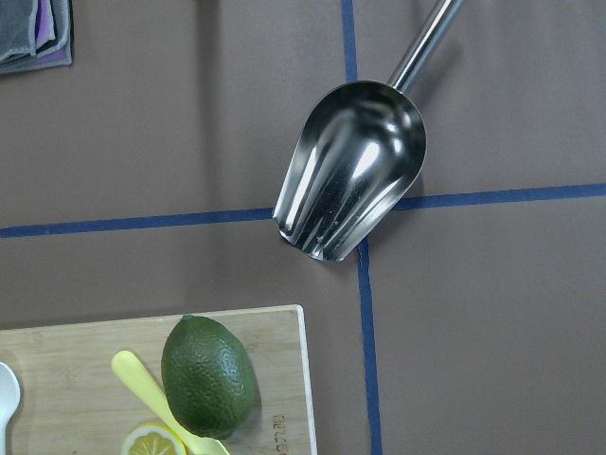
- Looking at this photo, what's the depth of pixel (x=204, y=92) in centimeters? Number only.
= 40.1
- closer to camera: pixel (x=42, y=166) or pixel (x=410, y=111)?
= pixel (x=410, y=111)
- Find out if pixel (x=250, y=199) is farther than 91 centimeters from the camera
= No.
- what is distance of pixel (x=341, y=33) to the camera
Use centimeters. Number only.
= 39.0
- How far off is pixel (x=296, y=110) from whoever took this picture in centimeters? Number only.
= 39.0
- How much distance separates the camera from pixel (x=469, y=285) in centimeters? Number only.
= 36.4
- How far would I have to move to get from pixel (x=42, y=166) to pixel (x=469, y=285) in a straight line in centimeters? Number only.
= 40.3
